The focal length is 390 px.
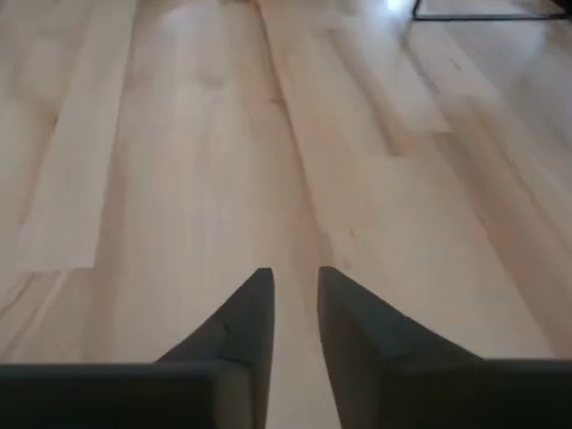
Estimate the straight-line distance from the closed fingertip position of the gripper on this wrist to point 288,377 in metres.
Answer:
0.10

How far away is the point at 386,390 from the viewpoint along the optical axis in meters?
0.06

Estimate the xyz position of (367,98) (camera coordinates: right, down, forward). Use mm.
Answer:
(71, -102, 346)

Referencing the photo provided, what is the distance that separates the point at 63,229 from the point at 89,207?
2.1cm

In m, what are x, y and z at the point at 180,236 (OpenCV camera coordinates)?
(-0.065, 0.014, 0.235)

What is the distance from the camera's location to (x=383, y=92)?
0.35 metres

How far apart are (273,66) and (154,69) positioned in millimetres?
109

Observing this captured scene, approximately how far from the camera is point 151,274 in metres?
0.22

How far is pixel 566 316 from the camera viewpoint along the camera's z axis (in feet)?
0.76

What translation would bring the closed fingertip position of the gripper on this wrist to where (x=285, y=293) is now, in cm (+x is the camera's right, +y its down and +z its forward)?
(-0.5, 2.5, 11.0)

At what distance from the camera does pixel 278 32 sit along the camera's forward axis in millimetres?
404

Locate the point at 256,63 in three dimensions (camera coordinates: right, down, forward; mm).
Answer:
(-28, -142, 364)

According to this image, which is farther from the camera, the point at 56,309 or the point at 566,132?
the point at 566,132

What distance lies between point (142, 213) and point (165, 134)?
78 millimetres

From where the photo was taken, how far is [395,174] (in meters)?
0.29

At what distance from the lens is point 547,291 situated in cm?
24.0

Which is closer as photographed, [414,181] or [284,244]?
[284,244]

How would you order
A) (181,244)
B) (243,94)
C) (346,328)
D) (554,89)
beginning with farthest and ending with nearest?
(554,89) → (243,94) → (181,244) → (346,328)

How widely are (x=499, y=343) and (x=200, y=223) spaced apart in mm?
184

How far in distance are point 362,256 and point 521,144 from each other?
18.8 centimetres

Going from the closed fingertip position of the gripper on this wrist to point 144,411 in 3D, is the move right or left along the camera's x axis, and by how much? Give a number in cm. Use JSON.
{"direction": "left", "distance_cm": 1.7}

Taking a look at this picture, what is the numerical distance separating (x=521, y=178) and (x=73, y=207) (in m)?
0.32

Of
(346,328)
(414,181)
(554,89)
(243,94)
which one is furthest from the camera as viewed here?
(554,89)

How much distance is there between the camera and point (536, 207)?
28.3 cm

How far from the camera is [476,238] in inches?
10.23

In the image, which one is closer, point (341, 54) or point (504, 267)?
point (504, 267)

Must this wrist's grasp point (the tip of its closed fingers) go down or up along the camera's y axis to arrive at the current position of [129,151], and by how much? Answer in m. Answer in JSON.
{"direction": "up", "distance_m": 0.065}
